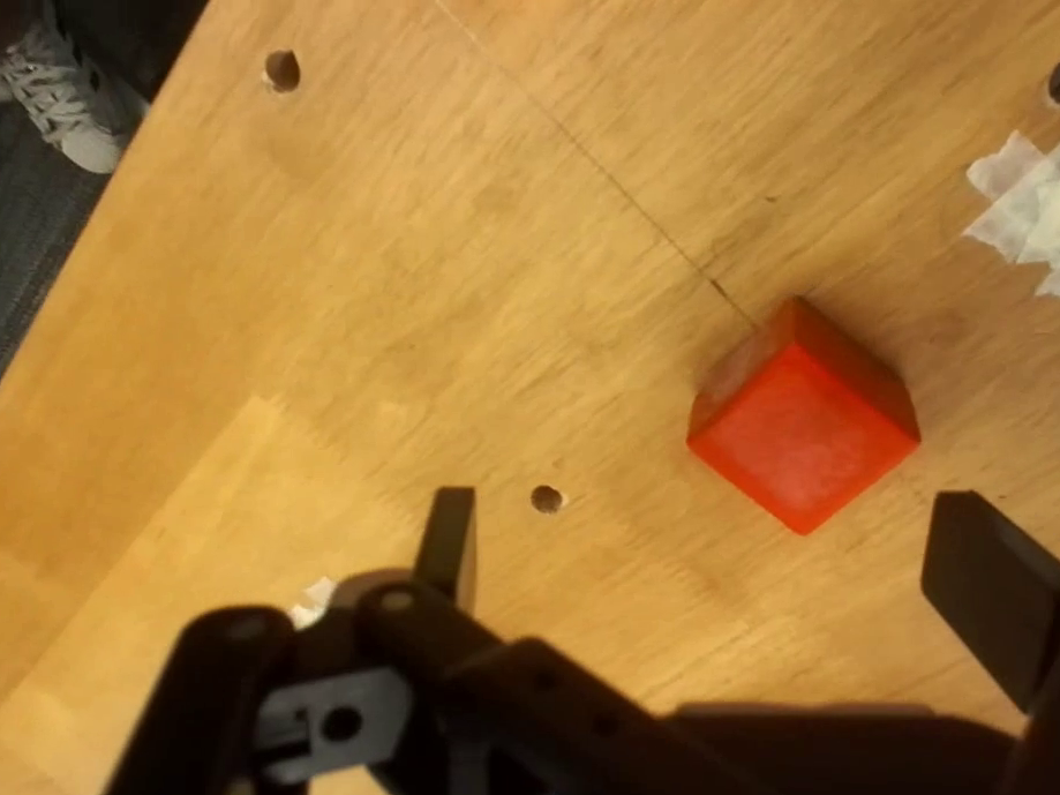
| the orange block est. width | 4.5cm |
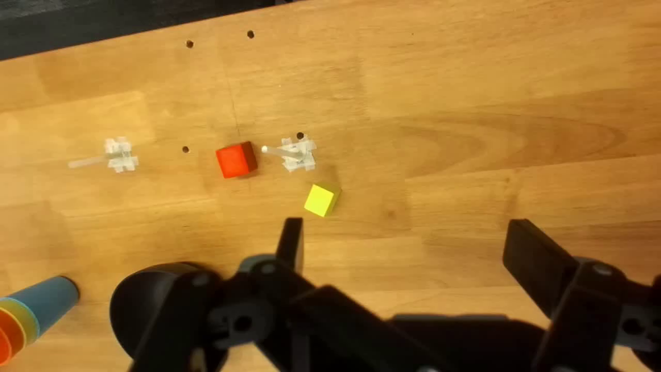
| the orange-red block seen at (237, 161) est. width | 4.5cm |
